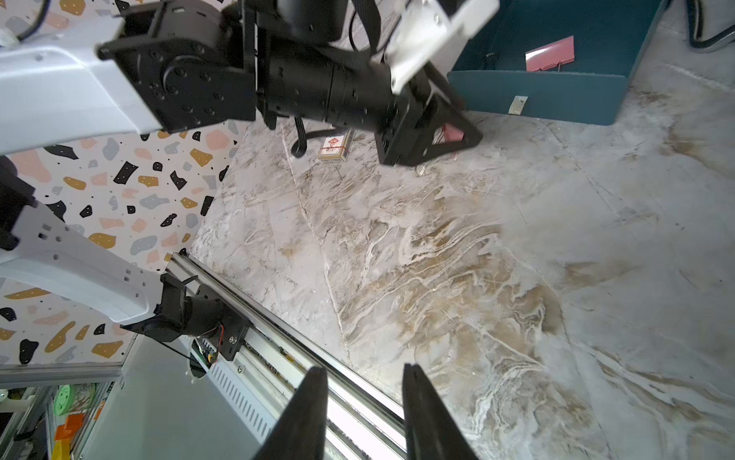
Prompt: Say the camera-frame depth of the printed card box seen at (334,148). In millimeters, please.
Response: 488 millimeters

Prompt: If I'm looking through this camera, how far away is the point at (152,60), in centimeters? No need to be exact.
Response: 16 centimeters

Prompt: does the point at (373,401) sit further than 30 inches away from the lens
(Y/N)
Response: N

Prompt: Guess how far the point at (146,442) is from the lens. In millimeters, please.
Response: 523 millimeters

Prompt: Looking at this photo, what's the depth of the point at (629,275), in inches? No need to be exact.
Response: 10 inches

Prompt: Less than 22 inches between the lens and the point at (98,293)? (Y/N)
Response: Y

